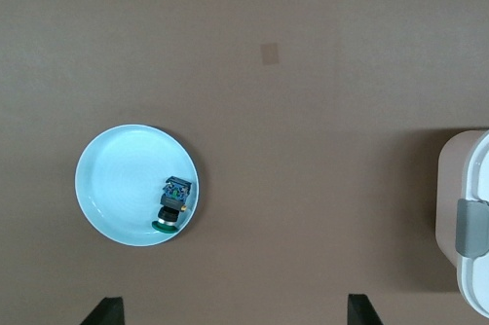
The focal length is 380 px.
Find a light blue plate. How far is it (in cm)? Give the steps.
Position in the image: (126, 164)
Opposite edges: (75, 185), (198, 185)
Size in the image = 198 - 75 = 123 px
True size ≈ 18.4 cm
Depth = focal length · true size / size in the image = 380 · 18.4 / 123 = 56.8 cm
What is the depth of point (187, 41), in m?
0.54
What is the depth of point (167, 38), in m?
0.54
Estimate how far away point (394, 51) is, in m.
0.54
